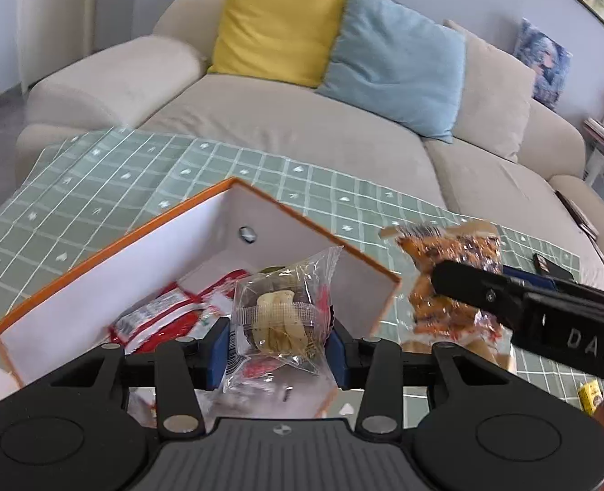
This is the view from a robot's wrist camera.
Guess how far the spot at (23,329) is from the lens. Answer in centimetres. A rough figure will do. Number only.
19

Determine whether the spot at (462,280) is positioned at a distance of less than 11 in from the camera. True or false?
True

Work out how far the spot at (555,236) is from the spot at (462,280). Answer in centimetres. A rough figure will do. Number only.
88

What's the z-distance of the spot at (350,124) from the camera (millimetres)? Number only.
840

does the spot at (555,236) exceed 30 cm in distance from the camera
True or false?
True

